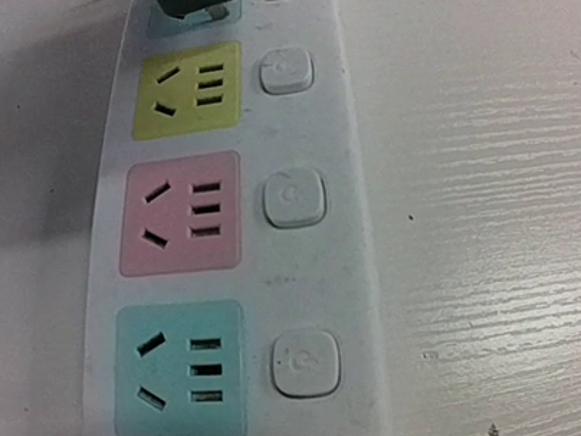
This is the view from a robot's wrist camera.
**Question:** Compute the depth of the surface at (239, 369) in camera coordinates.
[1] 29.9 cm [2] 18.2 cm [3] 11.1 cm [4] 6.7 cm
**Answer:** 3

**Question:** Based on this photo, what's the distance between the surface at (499, 253) and the worktop at (573, 176)?
[1] 4.0 cm [2] 9.5 cm [3] 6.2 cm [4] 14.6 cm
**Answer:** 1

**Question:** Distance from camera to the worktop at (573, 176) minus distance to the surface at (361, 219): what is it?
[1] 1.4 cm [2] 2.5 cm
**Answer:** 2

**Question:** how far apart the surface at (239, 369) and the surface at (243, 320)
**Answer:** 1.2 cm.

**Question:** i need the depth for the surface at (243, 320)
[1] 3.3 cm [2] 6.2 cm [3] 11.5 cm
**Answer:** 3

